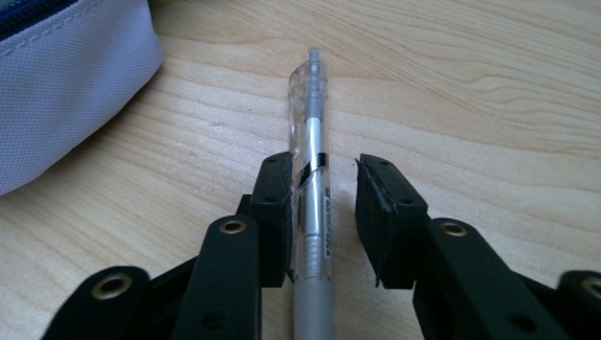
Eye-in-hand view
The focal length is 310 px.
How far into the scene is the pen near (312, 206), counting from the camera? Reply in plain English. It's 90 mm away.
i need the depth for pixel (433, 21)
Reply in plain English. Depth: 156 mm.
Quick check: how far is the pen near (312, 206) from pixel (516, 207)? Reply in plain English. My estimate is 83 mm.
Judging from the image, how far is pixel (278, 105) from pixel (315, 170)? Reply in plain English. Best guess: 44 mm.
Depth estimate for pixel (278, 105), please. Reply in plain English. It's 127 mm away.
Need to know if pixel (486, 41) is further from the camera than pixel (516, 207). Yes
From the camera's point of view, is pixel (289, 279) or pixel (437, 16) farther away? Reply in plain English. pixel (437, 16)
